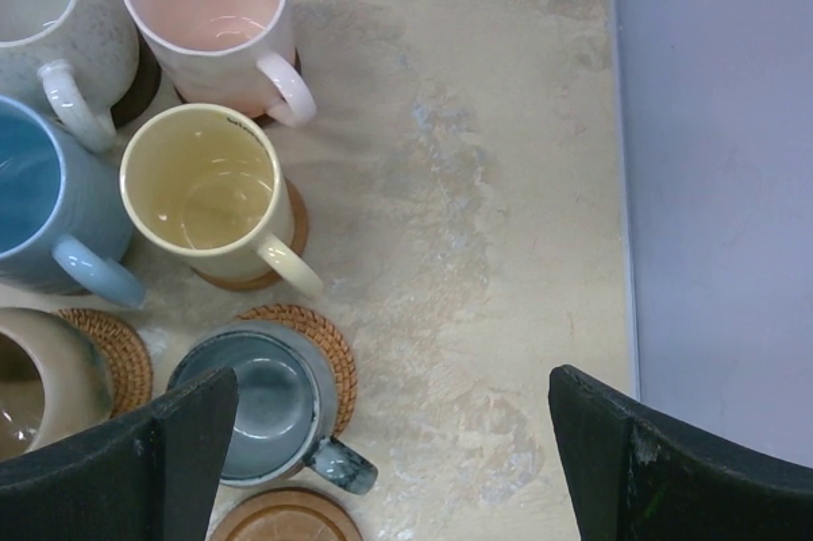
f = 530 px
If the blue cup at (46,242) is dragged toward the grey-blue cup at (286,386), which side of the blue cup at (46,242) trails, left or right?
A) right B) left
B
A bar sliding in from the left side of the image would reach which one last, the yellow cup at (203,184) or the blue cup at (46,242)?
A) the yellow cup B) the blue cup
A
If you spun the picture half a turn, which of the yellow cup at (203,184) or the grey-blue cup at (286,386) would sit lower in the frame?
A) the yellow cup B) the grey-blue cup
A
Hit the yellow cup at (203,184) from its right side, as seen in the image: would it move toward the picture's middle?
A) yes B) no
B
